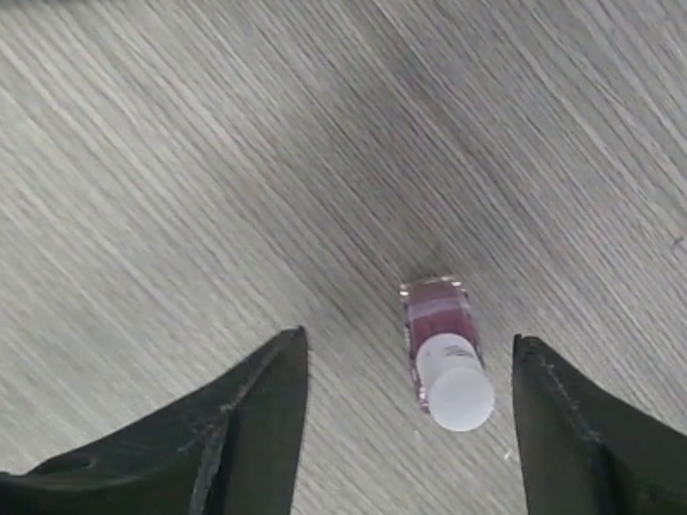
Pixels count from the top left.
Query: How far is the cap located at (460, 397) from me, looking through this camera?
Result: Depth: 15.3 centimetres.
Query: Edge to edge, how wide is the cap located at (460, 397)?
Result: 1.5 centimetres wide.
